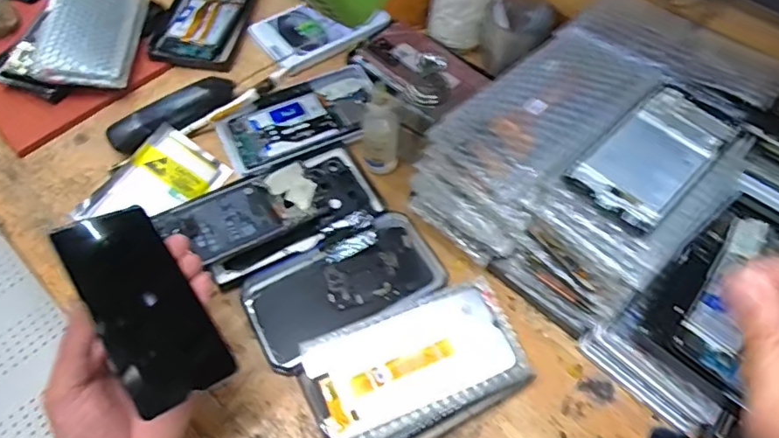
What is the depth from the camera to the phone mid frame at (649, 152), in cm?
42.3
